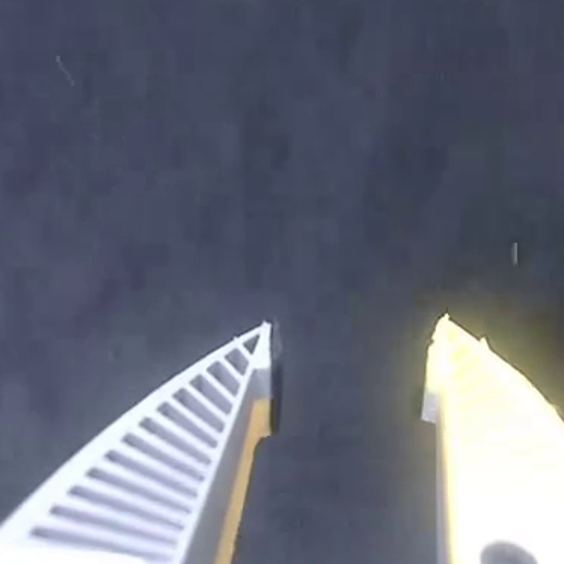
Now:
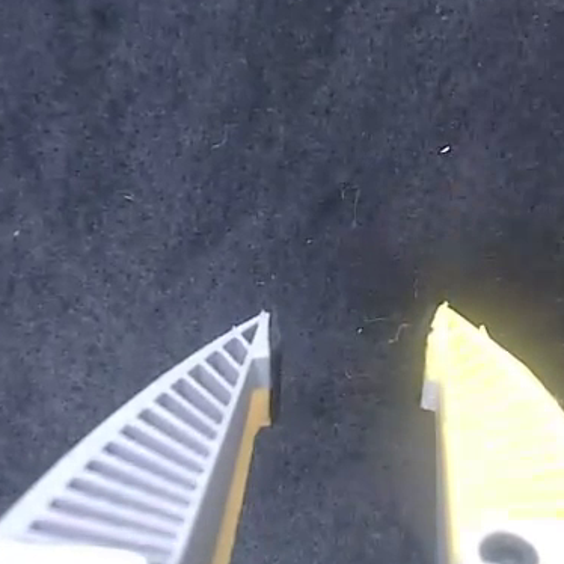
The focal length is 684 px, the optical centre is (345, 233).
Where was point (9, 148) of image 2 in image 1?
[206, 229]
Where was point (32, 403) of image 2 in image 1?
hidden
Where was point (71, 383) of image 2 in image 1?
hidden
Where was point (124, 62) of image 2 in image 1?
[293, 173]
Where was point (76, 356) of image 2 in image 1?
hidden
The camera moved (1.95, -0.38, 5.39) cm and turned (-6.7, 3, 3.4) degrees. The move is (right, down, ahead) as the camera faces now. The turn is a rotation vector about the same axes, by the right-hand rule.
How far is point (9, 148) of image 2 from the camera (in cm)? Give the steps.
In image 1: (206, 229)
Lens distortion: small
Without the rotation = (206, 229) rotated by (6.7, -3, -3.4) degrees = (165, 158)
Disparity in x = 165 - 9 = 156 px
Pixels from centre = 165 - 345 = -180 px
Depth = (focal length × move right - pixels from centre × move ahead) / disparity = (684 × 1.95 - (-180) × 5.39) / 156 = (1333.8 - (-970.2)) / 156 = 2304 / 156 = 14.8 cm
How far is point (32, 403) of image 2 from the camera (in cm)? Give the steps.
In image 1: hidden, so can't triangulate
Depth by eye ≈ 15.7 cm
